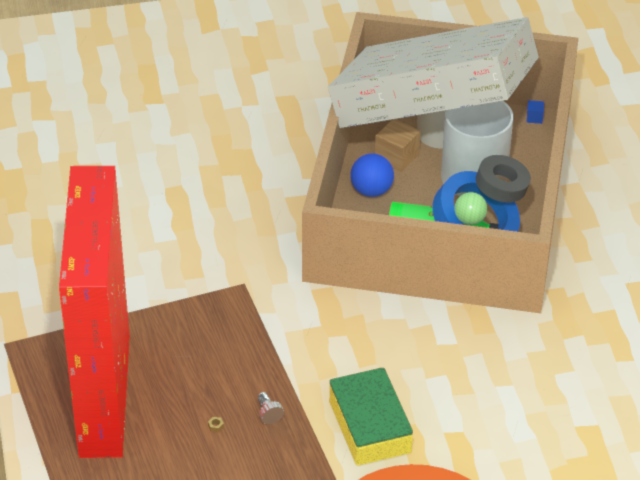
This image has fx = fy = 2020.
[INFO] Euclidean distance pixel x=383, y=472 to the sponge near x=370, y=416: 0.07 metres.
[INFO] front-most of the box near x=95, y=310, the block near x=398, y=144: The box.
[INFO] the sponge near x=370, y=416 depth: 2.32 metres.
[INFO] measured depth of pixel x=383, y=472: 2.29 metres.
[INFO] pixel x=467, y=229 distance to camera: 2.43 metres.
